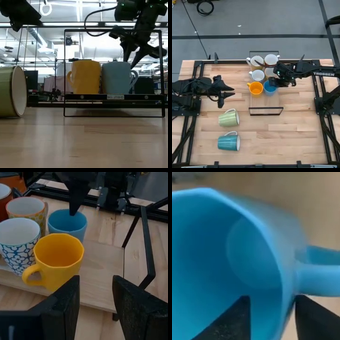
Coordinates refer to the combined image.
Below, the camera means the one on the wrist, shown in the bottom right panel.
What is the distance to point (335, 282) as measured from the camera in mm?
111

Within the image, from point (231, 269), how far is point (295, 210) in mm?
71

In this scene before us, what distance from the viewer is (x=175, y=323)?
15.0 cm

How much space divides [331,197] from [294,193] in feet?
0.091

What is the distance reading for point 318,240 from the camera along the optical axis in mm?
191

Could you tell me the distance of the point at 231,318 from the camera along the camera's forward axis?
3.15 inches

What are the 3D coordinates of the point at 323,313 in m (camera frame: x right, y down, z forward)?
(0.024, 0.020, 0.086)

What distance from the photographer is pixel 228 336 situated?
0.067 m

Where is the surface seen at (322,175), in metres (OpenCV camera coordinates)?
(0.048, -0.059, 0.180)

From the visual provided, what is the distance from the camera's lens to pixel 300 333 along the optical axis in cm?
9.5

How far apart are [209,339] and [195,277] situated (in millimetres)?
115

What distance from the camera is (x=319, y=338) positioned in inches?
3.04

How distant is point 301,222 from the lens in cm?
19.2

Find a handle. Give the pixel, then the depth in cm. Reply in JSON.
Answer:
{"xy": [333, 273], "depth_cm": 11.1}

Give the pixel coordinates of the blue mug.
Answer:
(209,268)
